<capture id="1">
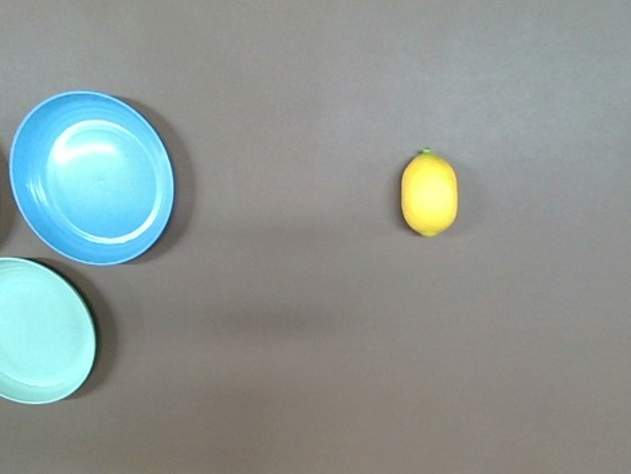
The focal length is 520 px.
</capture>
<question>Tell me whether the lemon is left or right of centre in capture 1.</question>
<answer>right</answer>
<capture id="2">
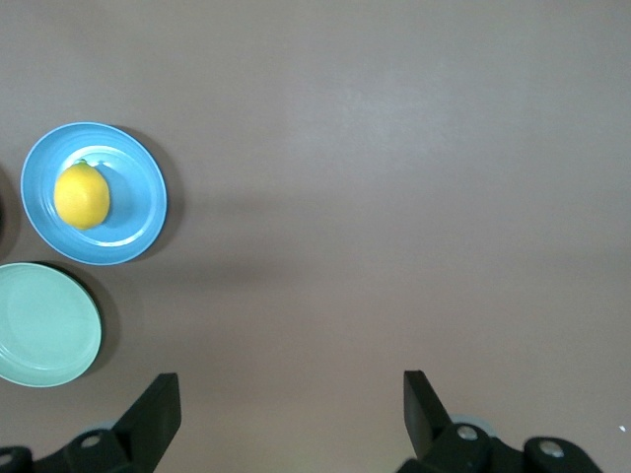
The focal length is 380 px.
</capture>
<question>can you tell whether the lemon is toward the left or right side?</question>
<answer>left</answer>
